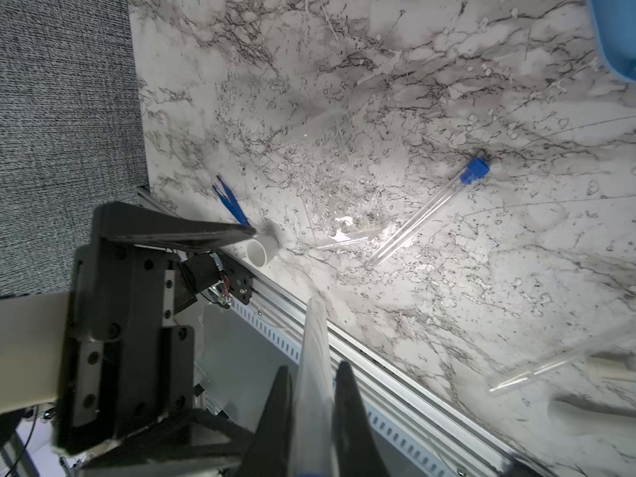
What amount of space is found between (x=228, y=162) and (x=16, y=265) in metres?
0.507

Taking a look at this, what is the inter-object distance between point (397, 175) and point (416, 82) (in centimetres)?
8.2

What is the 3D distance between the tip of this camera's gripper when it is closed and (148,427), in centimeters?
12.8

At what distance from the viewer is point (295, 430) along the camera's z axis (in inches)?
2.90

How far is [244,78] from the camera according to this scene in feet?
1.154

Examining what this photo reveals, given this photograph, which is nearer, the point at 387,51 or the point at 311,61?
the point at 387,51

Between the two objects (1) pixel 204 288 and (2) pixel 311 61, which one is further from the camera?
(1) pixel 204 288

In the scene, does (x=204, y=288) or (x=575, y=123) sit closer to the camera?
(x=575, y=123)

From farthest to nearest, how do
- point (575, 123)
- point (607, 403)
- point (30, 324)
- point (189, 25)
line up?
point (189, 25), point (607, 403), point (575, 123), point (30, 324)

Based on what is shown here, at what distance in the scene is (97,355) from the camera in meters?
0.145

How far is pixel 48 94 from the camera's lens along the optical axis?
459mm

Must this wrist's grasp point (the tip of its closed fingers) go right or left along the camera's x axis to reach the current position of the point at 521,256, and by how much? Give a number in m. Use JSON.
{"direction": "right", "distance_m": 0.183}

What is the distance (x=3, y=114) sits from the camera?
425 millimetres

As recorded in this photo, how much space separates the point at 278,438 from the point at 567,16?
283 millimetres

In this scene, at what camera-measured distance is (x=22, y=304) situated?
13.2 cm

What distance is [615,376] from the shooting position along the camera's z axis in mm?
223

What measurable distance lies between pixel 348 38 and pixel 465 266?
24.3 centimetres

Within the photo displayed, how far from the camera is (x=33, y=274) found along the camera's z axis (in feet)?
1.800

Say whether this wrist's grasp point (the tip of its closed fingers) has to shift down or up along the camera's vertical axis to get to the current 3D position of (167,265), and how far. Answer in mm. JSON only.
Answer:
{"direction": "up", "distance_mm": 30}

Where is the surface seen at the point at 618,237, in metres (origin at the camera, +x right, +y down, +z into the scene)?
(0.220, -0.001, 0.205)

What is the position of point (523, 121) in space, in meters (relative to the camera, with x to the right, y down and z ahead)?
(0.160, -0.086, 0.212)

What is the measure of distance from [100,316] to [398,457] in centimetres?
44.0

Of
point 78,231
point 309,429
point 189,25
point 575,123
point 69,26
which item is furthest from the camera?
point 78,231

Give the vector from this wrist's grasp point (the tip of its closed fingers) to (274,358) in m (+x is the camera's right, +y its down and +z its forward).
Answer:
(-0.081, 0.168, 0.422)

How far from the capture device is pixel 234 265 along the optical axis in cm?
48.5

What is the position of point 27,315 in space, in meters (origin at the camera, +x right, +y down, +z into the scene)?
(-0.151, 0.037, 0.133)

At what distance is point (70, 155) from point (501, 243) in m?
0.743
